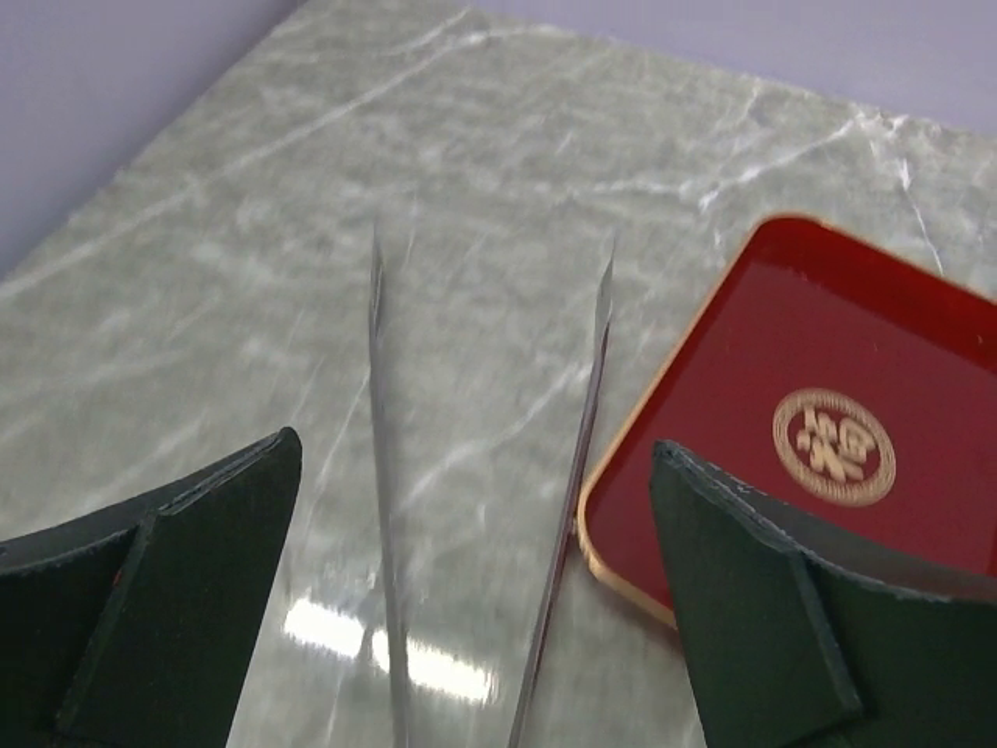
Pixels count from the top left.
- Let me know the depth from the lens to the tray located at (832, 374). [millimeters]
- 296 millimeters
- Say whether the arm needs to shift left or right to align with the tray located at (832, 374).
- right
